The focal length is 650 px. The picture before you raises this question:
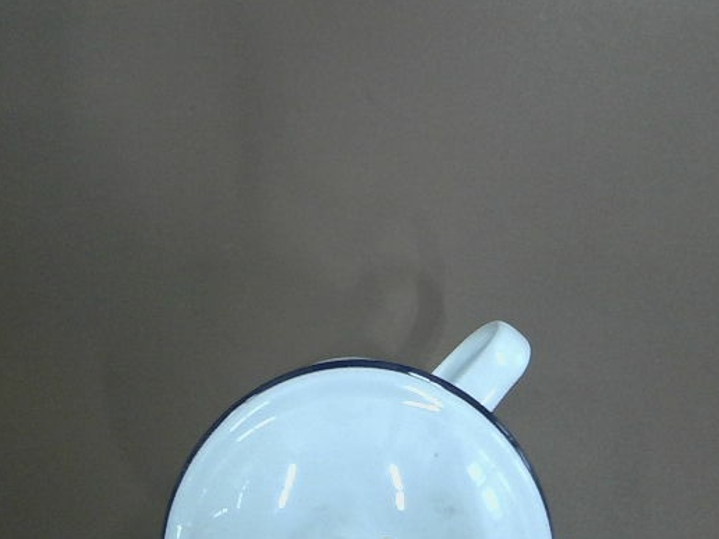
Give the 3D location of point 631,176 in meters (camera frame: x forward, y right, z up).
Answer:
(0.291, 0.120, 0.041)

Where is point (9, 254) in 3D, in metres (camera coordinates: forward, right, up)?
(0.282, -0.156, 0.007)

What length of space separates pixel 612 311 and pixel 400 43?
0.495 ft

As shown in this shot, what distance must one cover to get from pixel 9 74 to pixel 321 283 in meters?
0.171

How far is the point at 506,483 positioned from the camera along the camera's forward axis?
0.594ft

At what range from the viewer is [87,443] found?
0.910 ft

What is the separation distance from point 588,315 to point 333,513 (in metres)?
0.156

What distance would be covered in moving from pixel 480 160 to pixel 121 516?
0.220 metres

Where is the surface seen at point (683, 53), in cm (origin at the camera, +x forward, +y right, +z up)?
(29.5, 14.5, 9.7)

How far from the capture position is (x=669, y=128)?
0.293 m

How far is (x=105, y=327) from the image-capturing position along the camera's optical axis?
281mm

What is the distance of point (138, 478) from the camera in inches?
10.91

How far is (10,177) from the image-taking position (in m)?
0.284

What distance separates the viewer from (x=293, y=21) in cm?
29.2

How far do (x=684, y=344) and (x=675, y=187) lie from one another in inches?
2.72

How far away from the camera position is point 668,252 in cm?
28.9

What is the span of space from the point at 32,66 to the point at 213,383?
0.166 metres

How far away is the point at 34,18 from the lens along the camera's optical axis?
0.289 meters
